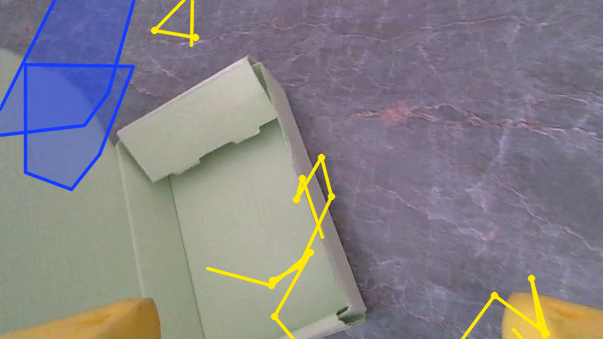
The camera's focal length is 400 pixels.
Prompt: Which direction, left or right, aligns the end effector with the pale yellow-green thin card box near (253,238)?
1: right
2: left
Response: 2

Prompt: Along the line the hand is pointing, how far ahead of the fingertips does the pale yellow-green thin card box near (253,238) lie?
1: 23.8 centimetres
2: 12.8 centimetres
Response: 2

